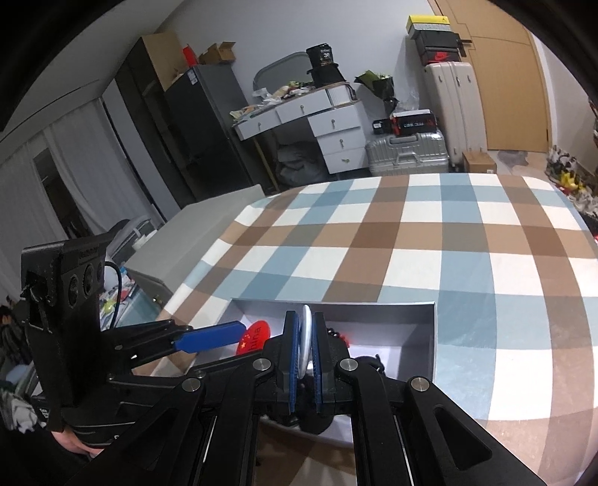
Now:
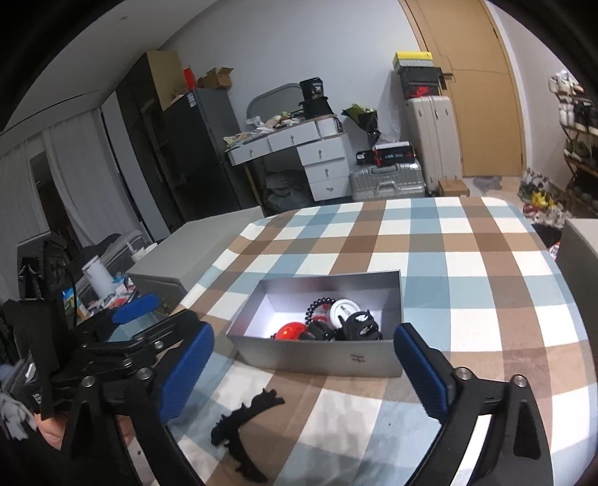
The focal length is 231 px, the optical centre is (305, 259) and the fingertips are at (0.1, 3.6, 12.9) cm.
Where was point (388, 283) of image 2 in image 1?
[416, 318]
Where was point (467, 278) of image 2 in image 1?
[517, 298]
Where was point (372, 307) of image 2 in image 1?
[389, 343]
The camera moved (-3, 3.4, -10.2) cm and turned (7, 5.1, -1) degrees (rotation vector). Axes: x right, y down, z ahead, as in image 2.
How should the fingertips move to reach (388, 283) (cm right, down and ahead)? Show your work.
In image 1: (416, 318)
Lens distortion: noticeable, but triangulation still works here
Corrected for the turn = (416, 318) rotated by (-7, -5.1, 1) degrees = (394, 348)
Parallax in y = 348 - 283 = 65 px
Pixels from centre = 348 - 259 = 89 px
Depth = (focal length * move down - pixels from centre * move ahead) / parallax = (231 * 3.4 - 89 * (-10.2)) / 65 = (785.4 - (-907.8)) / 65 = 1693.2 / 65 = 26.0 cm
Right of the camera ≈ 9.9 cm
Down from the camera ≈ 2.9 cm
From the fingertips = (right, down, depth) - fingertips = (9.9, 2.9, 26.0) - (0.1, 3.6, 12.9) = (9.8, -0.7, 13.1) cm
Between the fingers? no
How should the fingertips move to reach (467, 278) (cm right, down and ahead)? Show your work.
In image 1: (517, 298)
Lens distortion: too large to triangulate
Depth by eye ≈ 26.8 cm
Right of the camera ≈ 23.0 cm
Down from the camera ≈ 2.7 cm
From the fingertips = (right, down, depth) - fingertips = (23.0, 2.7, 26.8) - (0.1, 3.6, 12.9) = (22.9, -0.9, 13.9) cm
Between the fingers? no
